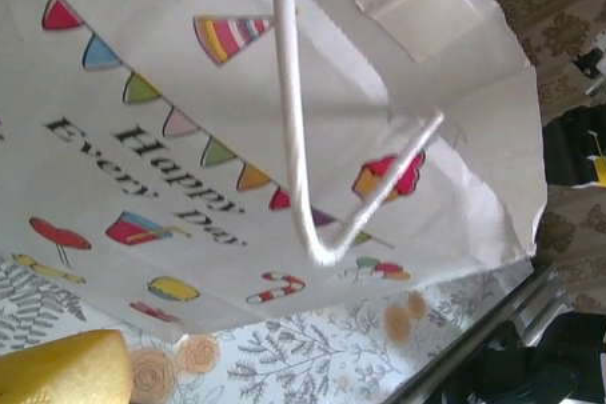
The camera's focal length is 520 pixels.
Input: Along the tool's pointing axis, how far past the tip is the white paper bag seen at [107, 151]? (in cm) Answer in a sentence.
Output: Projected onto the approach axis, the distance from the fingertips to the white paper bag seen at [107, 151] comes to 9.5 centimetres.
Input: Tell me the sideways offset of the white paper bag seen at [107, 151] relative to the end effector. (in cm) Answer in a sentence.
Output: The off-center distance of the white paper bag seen at [107, 151] from the gripper centerline is 9.1 centimetres left.
